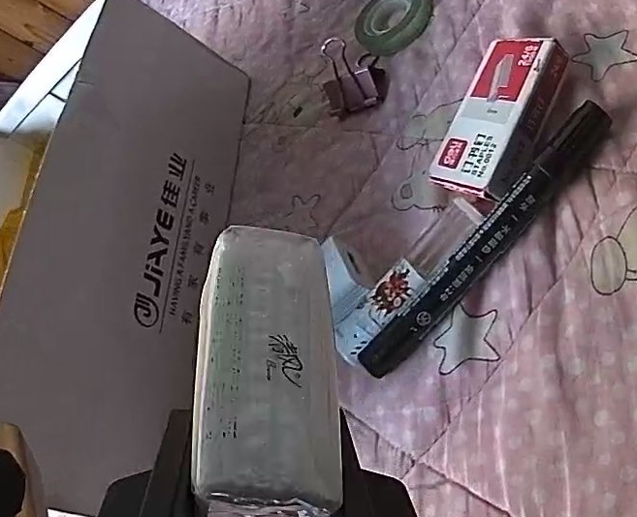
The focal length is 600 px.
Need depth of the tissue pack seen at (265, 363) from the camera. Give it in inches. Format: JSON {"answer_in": 3.9}
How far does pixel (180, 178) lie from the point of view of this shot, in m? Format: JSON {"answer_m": 0.335}
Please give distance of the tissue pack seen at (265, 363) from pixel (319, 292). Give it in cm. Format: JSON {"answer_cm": 1.9}
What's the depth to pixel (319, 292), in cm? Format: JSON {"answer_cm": 11.0}
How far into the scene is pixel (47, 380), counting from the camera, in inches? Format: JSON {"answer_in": 9.6}
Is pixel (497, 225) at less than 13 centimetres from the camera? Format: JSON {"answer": false}
